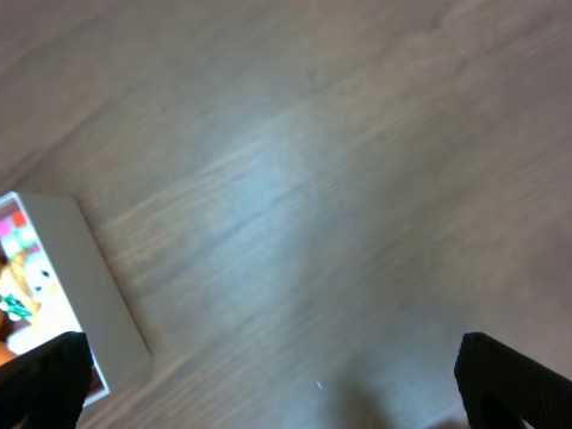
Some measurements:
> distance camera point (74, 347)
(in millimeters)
Approximately 86 mm.
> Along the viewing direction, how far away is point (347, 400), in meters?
Approximately 0.390 m.
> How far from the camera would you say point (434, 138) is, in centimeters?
Approximately 39.5 cm.
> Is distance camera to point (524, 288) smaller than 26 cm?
No.
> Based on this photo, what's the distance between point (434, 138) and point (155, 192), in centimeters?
Approximately 29.4 cm.
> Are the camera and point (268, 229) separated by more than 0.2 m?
Yes.
